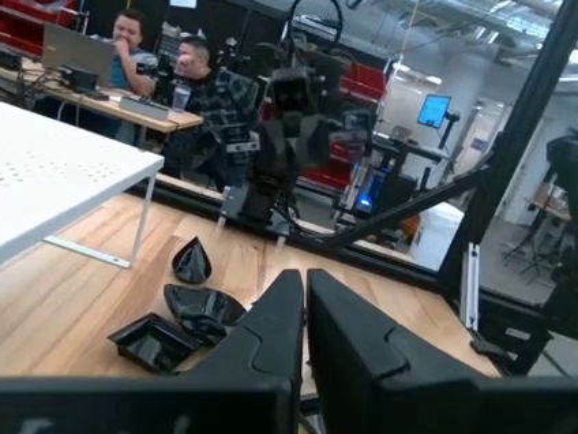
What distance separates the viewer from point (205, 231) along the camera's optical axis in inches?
28.20

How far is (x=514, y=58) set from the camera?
3.917 metres

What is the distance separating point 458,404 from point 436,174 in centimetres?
388.9

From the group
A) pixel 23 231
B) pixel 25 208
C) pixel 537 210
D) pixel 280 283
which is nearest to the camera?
pixel 280 283

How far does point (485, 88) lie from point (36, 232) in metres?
4.302

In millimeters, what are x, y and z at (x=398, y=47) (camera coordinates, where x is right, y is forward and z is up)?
(972, 3971, 1514)

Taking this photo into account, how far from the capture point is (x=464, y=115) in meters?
3.978

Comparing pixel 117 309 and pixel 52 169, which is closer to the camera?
pixel 52 169

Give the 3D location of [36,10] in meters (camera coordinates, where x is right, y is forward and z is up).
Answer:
(-1.829, 3.066, 1.494)

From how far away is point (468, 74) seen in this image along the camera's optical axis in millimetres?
3941

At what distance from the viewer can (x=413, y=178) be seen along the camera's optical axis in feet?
12.082

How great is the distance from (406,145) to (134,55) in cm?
218.2

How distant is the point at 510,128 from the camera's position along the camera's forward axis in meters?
0.746

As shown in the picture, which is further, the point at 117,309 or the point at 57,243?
the point at 57,243

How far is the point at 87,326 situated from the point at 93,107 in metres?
1.872

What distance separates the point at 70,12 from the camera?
3132mm

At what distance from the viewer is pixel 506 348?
0.844m

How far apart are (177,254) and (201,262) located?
0.032m

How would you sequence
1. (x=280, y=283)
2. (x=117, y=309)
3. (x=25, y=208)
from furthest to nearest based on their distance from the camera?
1. (x=117, y=309)
2. (x=25, y=208)
3. (x=280, y=283)

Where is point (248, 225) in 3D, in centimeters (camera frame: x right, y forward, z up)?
(-7.2, 77.2, -1.5)

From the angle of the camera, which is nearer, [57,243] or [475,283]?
[57,243]

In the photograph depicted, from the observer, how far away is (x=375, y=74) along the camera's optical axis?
367.7cm

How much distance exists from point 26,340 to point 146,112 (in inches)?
75.31
